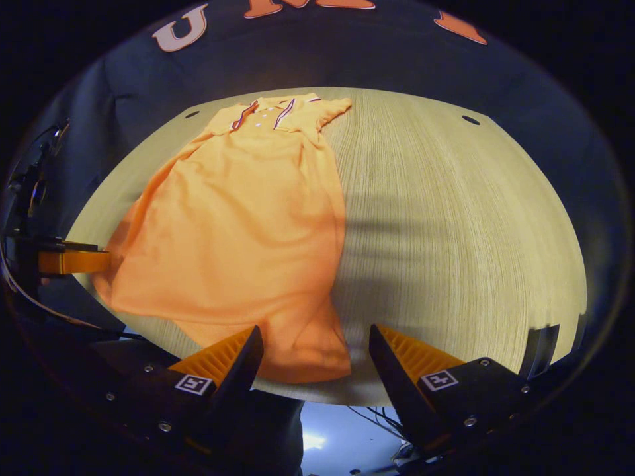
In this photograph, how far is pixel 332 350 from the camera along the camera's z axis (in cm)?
13.3

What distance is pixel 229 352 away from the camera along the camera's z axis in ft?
0.327

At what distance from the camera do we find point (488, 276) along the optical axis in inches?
6.12

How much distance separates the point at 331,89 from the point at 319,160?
44.2 cm

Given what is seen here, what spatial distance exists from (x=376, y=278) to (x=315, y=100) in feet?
1.442

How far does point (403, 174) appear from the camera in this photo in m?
0.235

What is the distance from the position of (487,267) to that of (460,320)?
0.071m

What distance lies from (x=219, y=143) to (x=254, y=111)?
0.498ft

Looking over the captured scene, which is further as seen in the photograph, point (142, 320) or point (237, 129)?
point (237, 129)

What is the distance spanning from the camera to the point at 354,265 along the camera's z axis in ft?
0.575

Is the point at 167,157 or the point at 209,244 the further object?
the point at 167,157

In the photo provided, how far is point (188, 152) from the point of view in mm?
284

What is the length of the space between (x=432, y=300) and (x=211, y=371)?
0.167 m

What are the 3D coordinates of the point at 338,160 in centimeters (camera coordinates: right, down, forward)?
(2.8, -11.1, 25.5)

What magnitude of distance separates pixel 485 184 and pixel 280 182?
281 millimetres

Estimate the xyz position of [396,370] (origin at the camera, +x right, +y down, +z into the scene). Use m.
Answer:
(0.041, 0.075, 0.082)

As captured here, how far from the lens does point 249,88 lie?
0.514m

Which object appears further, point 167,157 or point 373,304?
point 167,157

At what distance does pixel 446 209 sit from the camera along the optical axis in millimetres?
202

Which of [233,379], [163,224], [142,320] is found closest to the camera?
[233,379]

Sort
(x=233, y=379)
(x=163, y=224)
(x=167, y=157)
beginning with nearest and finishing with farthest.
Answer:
1. (x=233, y=379)
2. (x=163, y=224)
3. (x=167, y=157)

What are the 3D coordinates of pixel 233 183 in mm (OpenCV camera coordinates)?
(-100, -75, 235)

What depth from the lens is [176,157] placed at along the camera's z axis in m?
0.271
